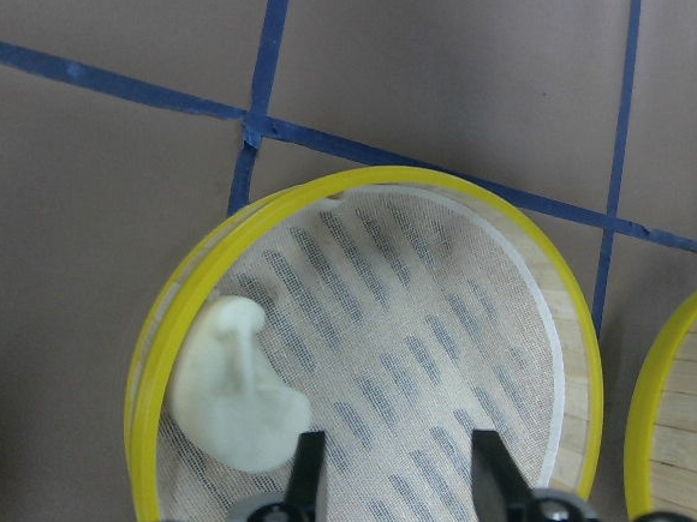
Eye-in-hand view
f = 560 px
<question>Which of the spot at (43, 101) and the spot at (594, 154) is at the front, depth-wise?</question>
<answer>the spot at (43, 101)</answer>
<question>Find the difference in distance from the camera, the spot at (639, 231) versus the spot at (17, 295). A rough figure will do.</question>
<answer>6 in</answer>
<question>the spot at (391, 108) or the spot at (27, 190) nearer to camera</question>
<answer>the spot at (27, 190)</answer>
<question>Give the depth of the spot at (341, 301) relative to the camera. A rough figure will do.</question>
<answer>10 in</answer>
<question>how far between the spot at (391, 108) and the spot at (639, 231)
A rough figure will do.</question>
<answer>8 in</answer>
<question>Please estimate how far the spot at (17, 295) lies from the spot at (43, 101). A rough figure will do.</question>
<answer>3 in</answer>
